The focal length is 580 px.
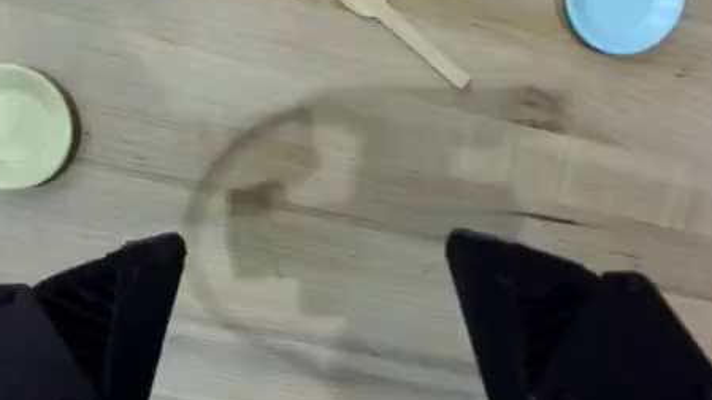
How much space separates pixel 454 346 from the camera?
0.419m

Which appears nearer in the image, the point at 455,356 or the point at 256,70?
the point at 256,70

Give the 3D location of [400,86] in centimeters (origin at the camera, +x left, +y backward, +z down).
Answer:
(-2.9, -39.3, -7.6)

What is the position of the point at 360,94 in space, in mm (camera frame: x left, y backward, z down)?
(-3, -390, -71)

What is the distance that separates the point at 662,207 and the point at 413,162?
0.181 m

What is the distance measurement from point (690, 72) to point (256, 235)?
1.045ft

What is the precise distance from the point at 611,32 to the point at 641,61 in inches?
1.25

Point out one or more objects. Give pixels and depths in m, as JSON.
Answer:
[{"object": "fork", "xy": [395, 23], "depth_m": 0.382}]

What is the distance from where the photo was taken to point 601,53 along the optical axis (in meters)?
0.406

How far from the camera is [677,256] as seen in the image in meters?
0.432

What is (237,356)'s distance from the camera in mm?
399

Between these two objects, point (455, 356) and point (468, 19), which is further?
point (455, 356)

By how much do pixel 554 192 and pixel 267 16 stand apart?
22.9 cm

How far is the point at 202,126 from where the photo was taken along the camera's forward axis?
37.9 cm

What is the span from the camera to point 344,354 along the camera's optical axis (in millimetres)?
409

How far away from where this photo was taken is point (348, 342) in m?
0.408

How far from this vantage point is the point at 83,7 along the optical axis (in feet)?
1.184

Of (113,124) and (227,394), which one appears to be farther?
(227,394)
